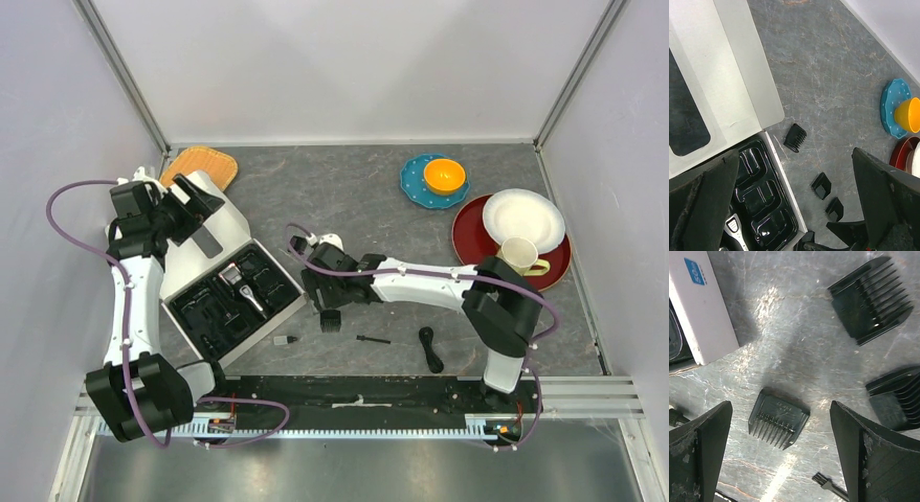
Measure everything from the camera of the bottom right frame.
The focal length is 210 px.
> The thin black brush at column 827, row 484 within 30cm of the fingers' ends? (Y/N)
Y
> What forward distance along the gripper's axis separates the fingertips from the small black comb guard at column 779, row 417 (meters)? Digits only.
0.012
